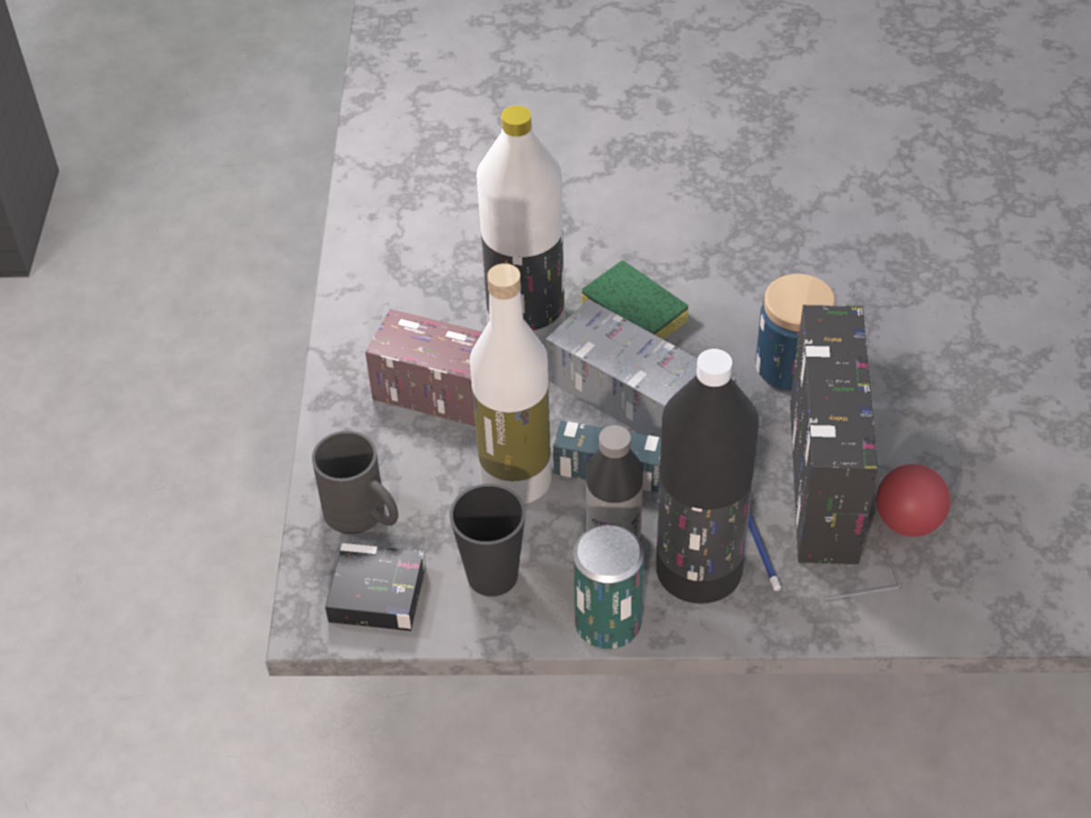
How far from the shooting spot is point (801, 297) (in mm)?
1830

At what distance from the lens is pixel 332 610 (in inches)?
66.56

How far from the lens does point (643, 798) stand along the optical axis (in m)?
2.29

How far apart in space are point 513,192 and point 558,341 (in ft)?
0.61

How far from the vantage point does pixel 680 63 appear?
7.441ft

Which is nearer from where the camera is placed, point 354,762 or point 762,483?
point 762,483

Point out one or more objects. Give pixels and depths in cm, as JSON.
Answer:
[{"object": "ball", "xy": [913, 500], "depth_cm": 170.8}, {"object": "cup", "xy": [489, 523], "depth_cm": 172.2}]

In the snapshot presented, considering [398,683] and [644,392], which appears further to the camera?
[398,683]

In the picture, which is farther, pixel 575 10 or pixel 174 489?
pixel 174 489

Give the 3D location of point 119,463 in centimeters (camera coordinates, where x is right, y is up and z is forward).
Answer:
(-66.4, -8.4, 268.3)

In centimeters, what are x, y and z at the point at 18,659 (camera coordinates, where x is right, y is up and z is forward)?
(-75.1, -35.7, 245.3)

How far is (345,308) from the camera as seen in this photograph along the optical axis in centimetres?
199.1

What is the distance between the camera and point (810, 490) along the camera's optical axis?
1.65 metres

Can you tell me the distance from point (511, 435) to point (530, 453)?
1.50 inches

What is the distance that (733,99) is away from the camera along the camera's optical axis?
7.274 feet

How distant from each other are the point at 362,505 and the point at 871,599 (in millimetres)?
520

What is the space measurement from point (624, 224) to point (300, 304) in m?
0.97

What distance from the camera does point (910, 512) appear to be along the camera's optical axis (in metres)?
1.71
